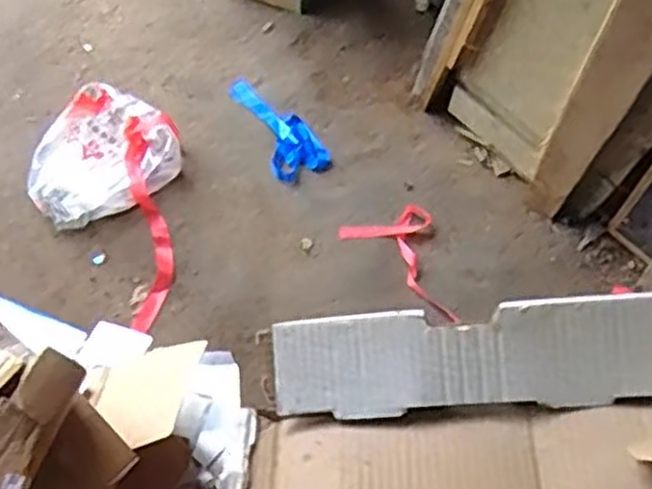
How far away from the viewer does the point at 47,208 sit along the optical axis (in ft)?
4.932

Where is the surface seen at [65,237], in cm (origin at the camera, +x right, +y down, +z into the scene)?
(-51.3, -1.4, 150.7)

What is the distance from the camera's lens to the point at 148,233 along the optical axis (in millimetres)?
1490

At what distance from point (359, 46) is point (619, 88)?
2.246 ft

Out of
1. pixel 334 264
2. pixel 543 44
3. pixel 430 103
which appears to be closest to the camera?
pixel 543 44

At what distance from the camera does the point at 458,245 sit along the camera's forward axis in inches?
58.83

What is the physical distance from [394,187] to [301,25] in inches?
19.40

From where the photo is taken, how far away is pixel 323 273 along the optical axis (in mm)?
1486

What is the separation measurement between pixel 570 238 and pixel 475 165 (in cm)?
25.0

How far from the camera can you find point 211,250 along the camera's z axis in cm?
150.4

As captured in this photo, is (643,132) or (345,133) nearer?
(643,132)

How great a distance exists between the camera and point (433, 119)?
5.476ft

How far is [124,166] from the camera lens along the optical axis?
1503mm

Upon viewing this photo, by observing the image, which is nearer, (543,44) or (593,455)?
(593,455)

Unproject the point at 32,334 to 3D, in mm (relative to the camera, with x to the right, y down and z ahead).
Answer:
(-504, 155, 1301)

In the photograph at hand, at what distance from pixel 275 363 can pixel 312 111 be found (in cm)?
115.7

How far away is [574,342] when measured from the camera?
1.680 ft

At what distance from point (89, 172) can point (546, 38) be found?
883 mm

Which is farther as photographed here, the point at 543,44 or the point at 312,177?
the point at 312,177

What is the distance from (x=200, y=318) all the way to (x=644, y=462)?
1061 millimetres

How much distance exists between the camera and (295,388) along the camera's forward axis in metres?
0.545

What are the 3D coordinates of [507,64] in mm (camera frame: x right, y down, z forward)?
(332, -328, 1438)

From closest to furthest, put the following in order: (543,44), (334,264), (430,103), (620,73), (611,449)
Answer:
(611,449)
(620,73)
(543,44)
(334,264)
(430,103)
